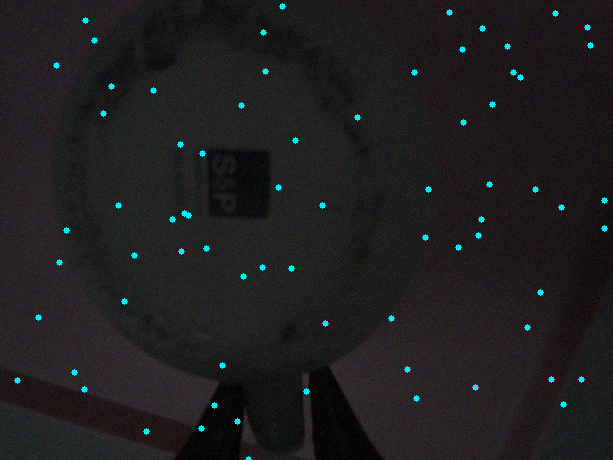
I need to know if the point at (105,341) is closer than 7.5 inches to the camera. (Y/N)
Y
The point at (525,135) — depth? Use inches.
5.4 inches, roughly.
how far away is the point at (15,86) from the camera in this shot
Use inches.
I'd estimate 4.4 inches.
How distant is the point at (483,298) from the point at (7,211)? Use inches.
Around 10.0 inches.
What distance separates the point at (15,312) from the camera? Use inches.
Maybe 5.0 inches.
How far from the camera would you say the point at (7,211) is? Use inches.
The point at (7,211) sits about 4.7 inches away.
